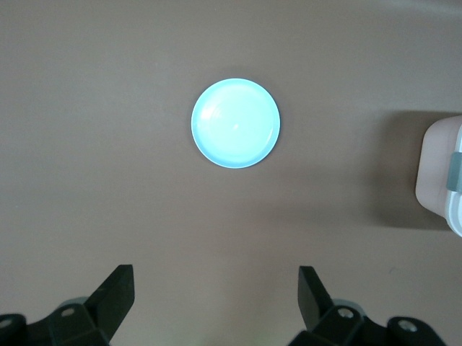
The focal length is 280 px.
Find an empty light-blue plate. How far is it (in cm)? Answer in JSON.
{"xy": [235, 122], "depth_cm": 60.2}
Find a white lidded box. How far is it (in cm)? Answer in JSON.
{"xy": [440, 176], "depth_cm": 51.6}
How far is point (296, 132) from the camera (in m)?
0.607
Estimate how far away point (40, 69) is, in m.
0.604
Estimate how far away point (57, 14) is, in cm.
58.5
